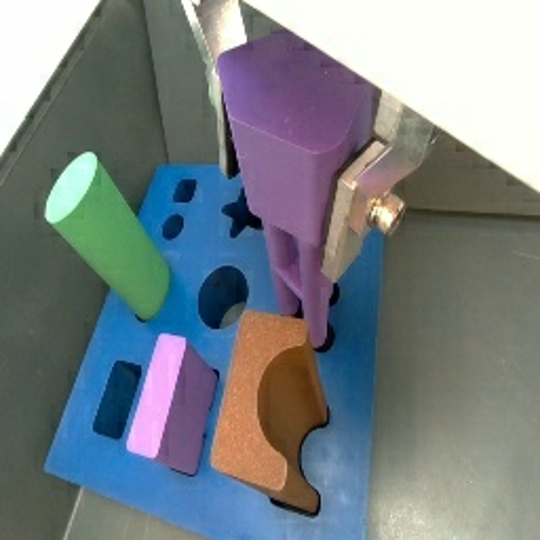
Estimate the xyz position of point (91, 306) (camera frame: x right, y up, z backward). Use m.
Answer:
(-0.161, -0.024, -0.308)

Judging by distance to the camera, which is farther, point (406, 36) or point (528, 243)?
point (528, 243)

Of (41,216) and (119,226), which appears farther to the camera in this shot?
(41,216)

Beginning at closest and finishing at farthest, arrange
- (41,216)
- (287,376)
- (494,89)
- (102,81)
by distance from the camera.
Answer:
(494,89) < (287,376) < (41,216) < (102,81)

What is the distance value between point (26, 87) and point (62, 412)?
0.718 feet

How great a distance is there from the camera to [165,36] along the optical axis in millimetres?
347

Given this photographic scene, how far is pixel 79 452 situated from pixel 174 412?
10.9 centimetres

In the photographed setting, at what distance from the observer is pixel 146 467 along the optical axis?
0.745ft

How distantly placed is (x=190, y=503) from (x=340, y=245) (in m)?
0.16

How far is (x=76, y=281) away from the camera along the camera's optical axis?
0.968ft

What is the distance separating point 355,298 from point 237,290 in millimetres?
110

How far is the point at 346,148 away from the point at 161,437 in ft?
0.48

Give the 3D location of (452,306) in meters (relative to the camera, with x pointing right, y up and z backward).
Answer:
(0.155, -0.021, -0.269)

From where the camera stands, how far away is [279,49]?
134mm

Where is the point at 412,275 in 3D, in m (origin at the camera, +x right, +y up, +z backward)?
(0.130, -0.002, -0.288)

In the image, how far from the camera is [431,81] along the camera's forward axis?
6.9 cm

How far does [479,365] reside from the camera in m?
0.25

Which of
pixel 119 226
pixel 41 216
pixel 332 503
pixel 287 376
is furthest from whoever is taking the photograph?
pixel 41 216

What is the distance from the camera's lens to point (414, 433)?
0.24 metres

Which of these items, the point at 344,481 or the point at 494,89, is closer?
the point at 494,89

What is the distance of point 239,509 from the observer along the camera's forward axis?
0.20 metres

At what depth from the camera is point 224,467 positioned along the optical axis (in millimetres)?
117

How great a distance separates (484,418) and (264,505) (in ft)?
0.53
